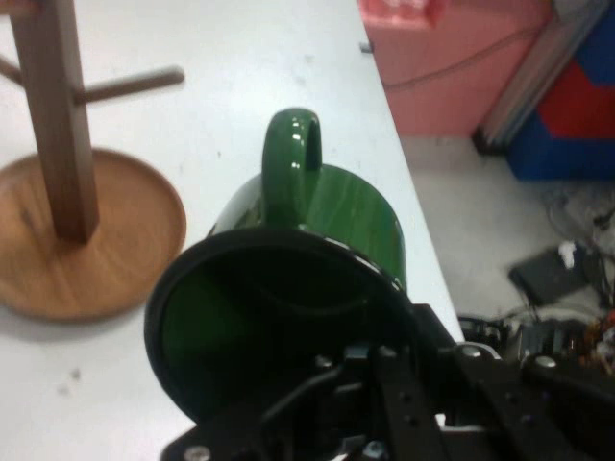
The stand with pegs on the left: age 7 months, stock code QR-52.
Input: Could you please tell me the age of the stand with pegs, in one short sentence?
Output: The stand with pegs is 7 months old.
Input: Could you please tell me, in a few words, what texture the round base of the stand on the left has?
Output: Smooth wood grain
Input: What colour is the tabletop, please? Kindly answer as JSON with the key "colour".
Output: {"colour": "white"}
Input: does the mug tree at 59,172 exceed 30 inches in distance from the camera
Output: No
Input: Estimate, in the real 3D scene, the distance from the spot at 210,359 to the mug tree at 59,172. [inches] Digits only.
Output: 7.8
Input: what is distance of the spot at 105,235 to the camera
[inches] Digits only.
Output: 16.0
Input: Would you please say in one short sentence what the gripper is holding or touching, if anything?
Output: The gripper is holding a green mug.
